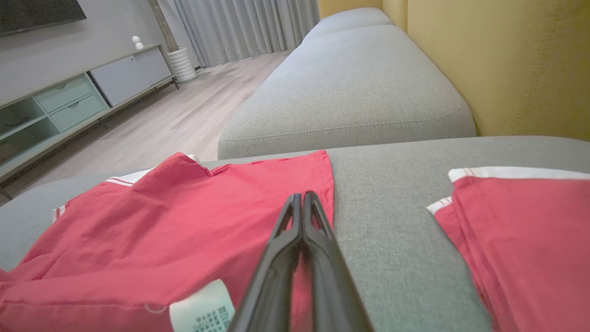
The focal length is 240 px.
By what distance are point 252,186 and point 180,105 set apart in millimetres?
2284

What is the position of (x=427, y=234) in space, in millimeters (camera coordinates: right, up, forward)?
(106, -54, 185)

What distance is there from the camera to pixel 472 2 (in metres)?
0.463

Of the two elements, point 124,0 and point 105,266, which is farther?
point 124,0

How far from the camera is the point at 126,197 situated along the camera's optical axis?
0.268 metres

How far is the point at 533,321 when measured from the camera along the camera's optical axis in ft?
0.318

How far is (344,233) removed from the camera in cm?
20.2

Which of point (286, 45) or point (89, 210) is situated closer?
point (89, 210)

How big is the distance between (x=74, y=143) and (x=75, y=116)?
1.293 ft

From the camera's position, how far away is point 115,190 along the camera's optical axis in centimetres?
31.4

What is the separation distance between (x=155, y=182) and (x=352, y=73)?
1.708 ft

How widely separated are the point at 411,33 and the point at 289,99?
86.3 centimetres

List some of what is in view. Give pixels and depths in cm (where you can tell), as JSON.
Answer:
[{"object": "red cloth", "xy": [182, 221], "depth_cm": 25.3}, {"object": "white label", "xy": [202, 311]}, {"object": "cushion", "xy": [538, 240], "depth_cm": 12.8}, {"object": "yellow backrest", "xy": [523, 59], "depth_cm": 33.7}, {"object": "low cabinet", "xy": [60, 104], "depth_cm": 173.1}]

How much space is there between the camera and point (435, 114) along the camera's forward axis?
43.1 cm

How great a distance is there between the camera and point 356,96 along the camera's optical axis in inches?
20.05

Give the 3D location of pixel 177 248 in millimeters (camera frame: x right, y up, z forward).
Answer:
(-108, -76, 218)

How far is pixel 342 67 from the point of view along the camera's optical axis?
2.224 ft

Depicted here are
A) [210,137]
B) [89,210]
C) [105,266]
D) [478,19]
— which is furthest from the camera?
[210,137]
